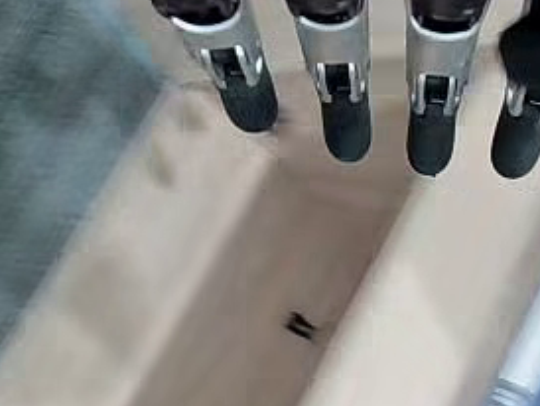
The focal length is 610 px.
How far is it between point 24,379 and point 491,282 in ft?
1.50

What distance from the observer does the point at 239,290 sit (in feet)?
2.35

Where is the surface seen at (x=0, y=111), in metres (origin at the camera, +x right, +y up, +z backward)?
(-0.242, 0.078, -0.656)

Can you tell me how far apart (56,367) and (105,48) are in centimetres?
32.2

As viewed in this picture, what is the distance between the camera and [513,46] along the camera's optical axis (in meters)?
0.07

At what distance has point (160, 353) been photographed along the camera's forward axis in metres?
0.67

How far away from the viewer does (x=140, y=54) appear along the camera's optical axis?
71.8 cm

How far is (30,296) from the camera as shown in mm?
672

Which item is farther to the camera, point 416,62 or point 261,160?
point 261,160

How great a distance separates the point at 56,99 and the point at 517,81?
2.156 ft

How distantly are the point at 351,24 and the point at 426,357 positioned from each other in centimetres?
22.7

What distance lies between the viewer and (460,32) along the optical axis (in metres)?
0.15

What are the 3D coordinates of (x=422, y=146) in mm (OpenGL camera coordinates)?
(46, 17, -187)

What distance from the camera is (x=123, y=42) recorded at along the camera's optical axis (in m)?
0.71

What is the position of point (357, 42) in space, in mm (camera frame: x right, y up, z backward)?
(22, 39, -160)

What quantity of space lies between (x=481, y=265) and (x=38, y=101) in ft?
1.59

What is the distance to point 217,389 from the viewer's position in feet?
2.32

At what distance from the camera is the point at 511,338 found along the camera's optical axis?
36.5 cm

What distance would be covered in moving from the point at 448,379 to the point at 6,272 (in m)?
0.48
